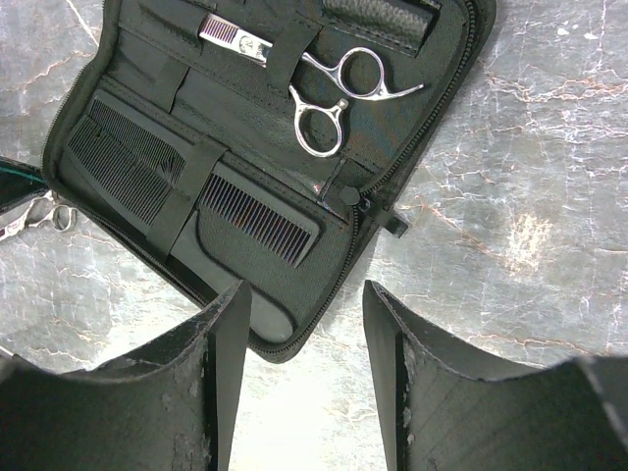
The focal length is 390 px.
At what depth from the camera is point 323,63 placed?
0.633 ft

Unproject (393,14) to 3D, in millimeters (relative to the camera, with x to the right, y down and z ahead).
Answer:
(37, -100, 171)

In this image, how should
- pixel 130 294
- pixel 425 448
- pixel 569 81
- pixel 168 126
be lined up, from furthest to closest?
1. pixel 130 294
2. pixel 168 126
3. pixel 569 81
4. pixel 425 448

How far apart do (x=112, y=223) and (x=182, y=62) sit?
0.112m

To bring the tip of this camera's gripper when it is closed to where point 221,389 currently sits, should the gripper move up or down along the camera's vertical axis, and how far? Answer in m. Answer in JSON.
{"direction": "down", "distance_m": 0.018}

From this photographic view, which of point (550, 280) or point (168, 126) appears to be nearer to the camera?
point (550, 280)

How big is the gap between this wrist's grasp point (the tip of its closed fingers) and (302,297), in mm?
66

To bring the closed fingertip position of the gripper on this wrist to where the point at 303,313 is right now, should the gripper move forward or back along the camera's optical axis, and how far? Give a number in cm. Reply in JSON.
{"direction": "forward", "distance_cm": 6.3}

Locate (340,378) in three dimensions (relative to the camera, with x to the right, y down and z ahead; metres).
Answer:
(0.017, 0.087, 0.235)

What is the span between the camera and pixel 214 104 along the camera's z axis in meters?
0.228

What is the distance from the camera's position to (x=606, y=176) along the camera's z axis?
164 millimetres

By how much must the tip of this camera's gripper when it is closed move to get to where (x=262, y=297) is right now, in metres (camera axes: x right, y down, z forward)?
(-0.026, 0.014, 0.068)

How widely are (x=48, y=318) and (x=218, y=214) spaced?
0.241 metres

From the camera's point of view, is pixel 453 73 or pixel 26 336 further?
pixel 26 336

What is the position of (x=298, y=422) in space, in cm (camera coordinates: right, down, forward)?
(-0.9, 12.4, 25.4)

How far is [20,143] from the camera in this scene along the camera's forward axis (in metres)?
0.323

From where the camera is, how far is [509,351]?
0.193 metres

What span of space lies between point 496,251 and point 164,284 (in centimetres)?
22.3

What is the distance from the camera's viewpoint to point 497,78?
0.173 m

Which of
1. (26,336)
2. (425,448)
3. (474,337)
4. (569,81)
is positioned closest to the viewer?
(425,448)

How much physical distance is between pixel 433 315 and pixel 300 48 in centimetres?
15.5

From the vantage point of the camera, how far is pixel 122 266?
0.298 metres

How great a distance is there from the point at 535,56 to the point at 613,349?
0.450ft

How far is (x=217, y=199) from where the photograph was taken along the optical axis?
228 mm

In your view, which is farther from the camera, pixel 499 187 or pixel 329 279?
pixel 329 279

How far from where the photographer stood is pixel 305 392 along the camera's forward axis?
0.248m

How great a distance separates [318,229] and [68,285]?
0.829 feet
